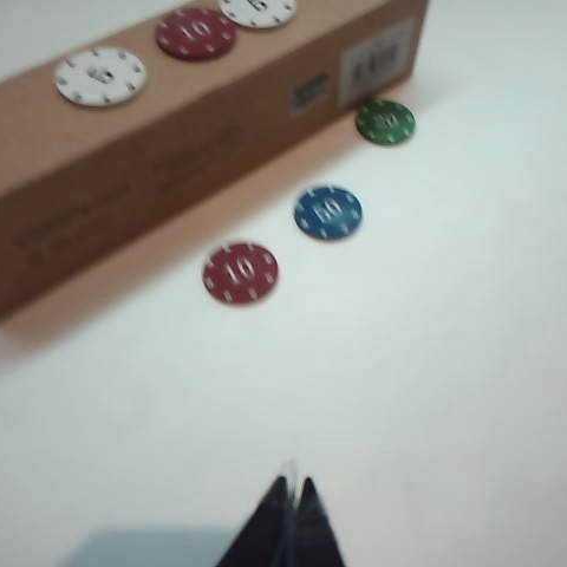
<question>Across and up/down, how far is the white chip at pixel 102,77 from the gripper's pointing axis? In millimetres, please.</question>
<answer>Go 100 millimetres left and 44 millimetres up.</answer>
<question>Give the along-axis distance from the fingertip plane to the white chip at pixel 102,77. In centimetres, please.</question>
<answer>18.9 centimetres along the approach axis.</answer>
